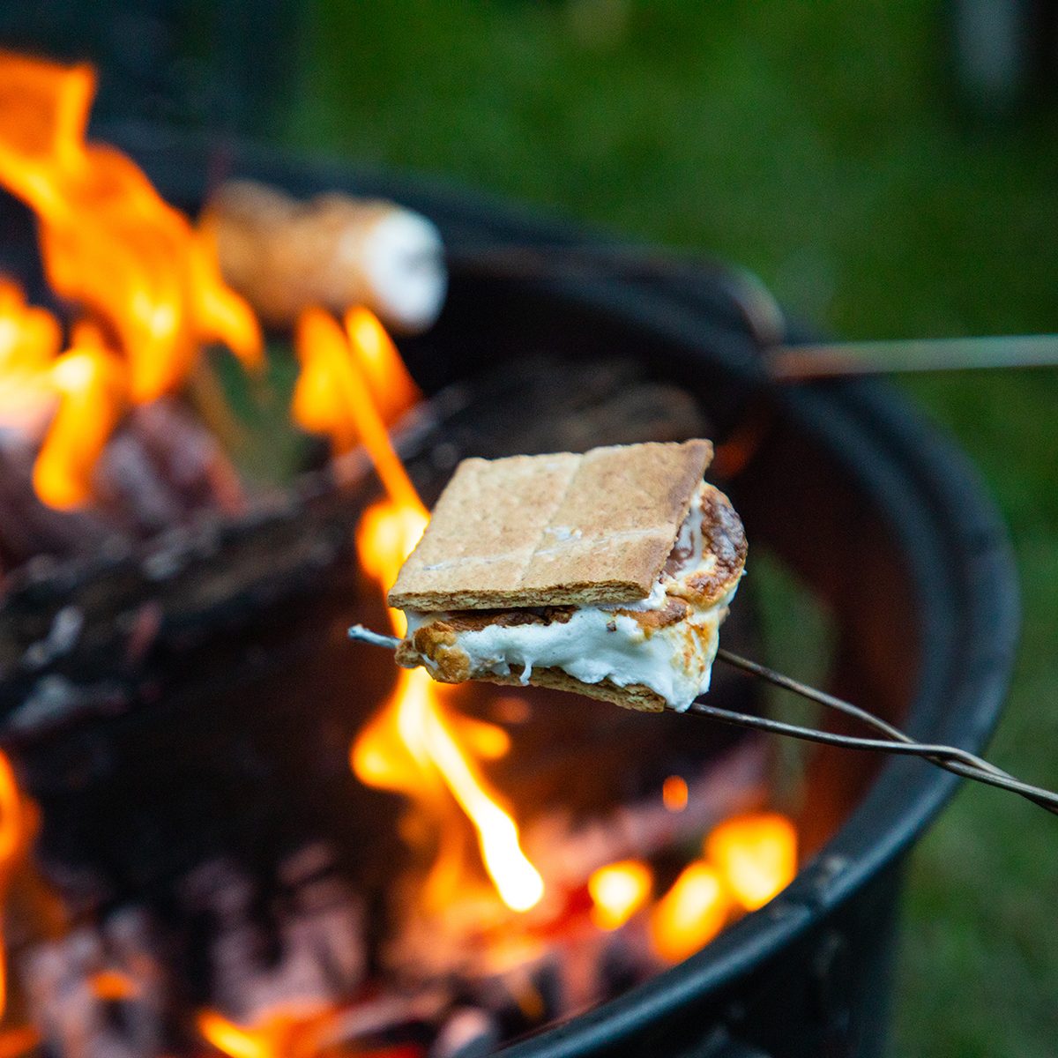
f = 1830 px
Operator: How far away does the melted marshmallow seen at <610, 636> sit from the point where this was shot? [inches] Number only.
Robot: 13.0
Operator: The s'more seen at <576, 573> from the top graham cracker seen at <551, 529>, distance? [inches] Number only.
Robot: 0.7
